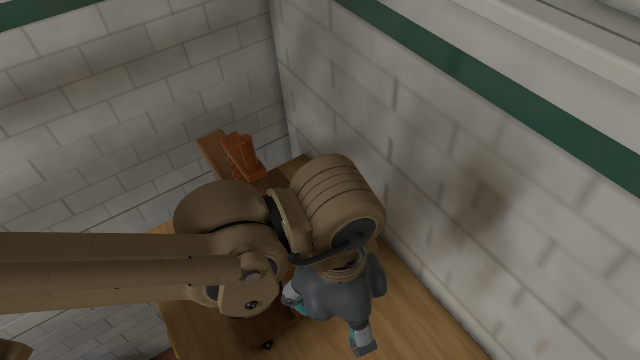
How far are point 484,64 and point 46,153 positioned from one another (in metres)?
1.021

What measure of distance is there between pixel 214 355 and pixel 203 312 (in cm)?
11.6

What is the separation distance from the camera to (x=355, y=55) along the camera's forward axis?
870 mm

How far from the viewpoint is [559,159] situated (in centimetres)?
55.5

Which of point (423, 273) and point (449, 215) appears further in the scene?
point (423, 273)

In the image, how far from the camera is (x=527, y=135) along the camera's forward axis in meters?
0.582

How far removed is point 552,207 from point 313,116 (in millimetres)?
739

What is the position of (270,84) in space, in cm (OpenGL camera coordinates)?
(-15.3, 29.4, -129.9)

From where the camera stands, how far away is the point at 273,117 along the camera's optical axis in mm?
1391

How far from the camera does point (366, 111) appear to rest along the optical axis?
93.6cm

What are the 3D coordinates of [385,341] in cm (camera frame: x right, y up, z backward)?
(15.4, -37.9, -98.8)

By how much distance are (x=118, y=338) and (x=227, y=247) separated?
64.68 inches

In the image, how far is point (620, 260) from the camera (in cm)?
54.5

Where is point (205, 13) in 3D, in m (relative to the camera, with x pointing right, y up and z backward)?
(-0.285, 0.414, -1.048)

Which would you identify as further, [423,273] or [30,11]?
[423,273]

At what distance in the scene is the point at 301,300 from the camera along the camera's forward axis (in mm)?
534

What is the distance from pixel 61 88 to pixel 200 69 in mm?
331

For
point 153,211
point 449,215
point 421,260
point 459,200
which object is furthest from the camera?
point 153,211

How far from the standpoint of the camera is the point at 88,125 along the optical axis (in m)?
1.060

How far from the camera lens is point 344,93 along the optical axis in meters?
0.987

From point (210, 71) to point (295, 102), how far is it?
0.268m

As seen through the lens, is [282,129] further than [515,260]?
Yes

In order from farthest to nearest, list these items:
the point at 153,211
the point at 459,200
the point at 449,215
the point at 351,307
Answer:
the point at 153,211, the point at 449,215, the point at 459,200, the point at 351,307
